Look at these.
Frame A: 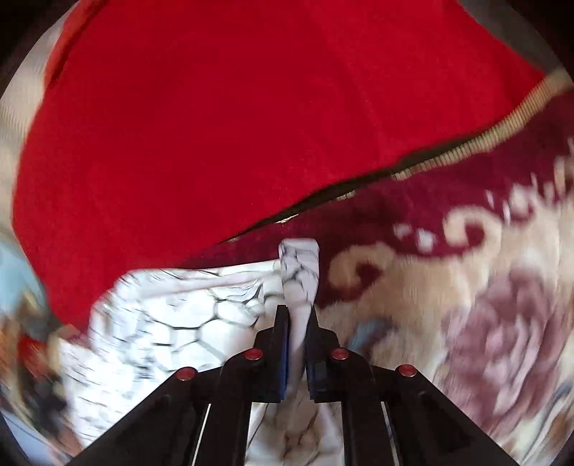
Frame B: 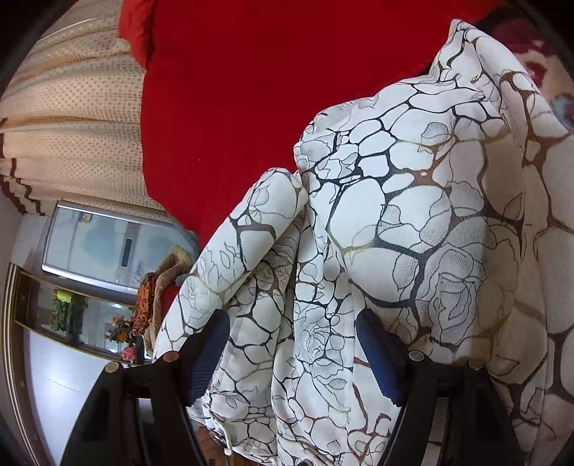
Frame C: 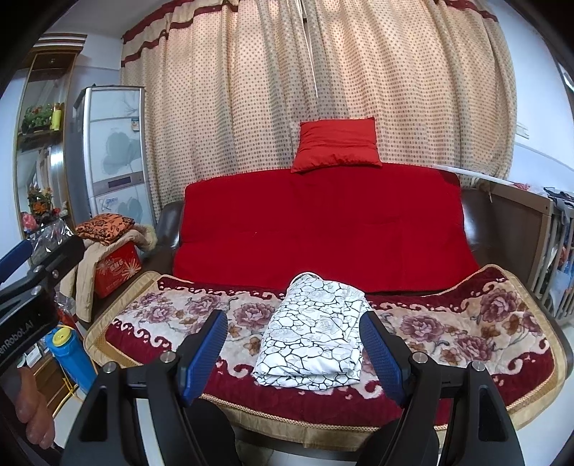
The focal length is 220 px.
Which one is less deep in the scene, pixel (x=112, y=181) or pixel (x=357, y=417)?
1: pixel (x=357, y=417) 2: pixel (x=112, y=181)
1
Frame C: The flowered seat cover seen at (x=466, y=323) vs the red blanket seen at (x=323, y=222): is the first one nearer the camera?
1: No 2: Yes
2
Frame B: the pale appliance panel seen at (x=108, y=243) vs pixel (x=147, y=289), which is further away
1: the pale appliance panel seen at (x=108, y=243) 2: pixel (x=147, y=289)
1
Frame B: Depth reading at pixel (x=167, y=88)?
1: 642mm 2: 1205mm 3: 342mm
3
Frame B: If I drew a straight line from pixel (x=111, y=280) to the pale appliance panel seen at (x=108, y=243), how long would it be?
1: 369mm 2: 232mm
2
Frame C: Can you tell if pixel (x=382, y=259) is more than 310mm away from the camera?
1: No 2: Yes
2
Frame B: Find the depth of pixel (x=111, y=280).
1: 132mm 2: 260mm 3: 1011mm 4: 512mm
3
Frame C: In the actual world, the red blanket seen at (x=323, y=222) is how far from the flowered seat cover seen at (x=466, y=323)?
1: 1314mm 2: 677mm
2
